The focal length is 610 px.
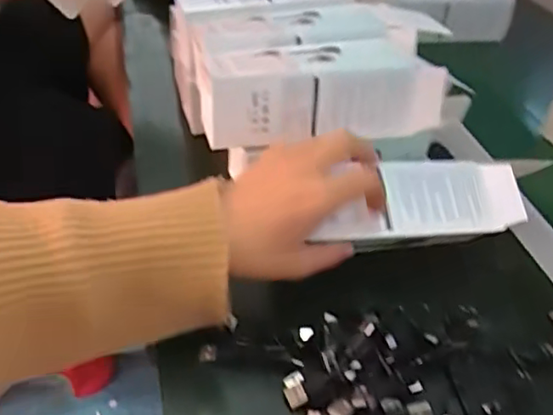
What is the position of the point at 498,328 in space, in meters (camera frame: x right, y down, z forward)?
(0.154, 0.084, 0.433)

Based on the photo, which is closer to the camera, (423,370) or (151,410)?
(423,370)

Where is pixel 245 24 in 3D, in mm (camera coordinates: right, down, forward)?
(-26, -158, 522)

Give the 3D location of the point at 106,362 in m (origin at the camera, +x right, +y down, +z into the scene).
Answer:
(-0.344, 0.314, 1.210)

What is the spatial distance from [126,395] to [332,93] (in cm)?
91.9

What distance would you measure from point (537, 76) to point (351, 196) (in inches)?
24.81

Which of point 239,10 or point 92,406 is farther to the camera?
point 92,406

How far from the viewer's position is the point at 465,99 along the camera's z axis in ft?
1.95

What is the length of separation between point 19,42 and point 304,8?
51.3 centimetres

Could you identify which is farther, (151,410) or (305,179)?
(151,410)

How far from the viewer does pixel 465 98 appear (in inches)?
23.34

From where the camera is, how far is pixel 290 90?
463 millimetres

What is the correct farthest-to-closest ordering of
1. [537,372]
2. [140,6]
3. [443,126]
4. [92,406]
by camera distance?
[92,406] > [140,6] > [443,126] > [537,372]

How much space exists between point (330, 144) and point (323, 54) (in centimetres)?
11.7

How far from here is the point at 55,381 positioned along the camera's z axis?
119.3 centimetres

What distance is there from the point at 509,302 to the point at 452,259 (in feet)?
0.18

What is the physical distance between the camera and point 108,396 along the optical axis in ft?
3.90

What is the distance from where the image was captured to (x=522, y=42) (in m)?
0.89

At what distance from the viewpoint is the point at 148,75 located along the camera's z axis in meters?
0.76

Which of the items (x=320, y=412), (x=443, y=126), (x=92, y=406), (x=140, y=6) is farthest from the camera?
(x=92, y=406)

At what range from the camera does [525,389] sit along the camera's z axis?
39.6 cm

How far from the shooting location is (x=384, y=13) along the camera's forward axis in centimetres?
56.3

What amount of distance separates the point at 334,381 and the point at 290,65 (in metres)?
0.23
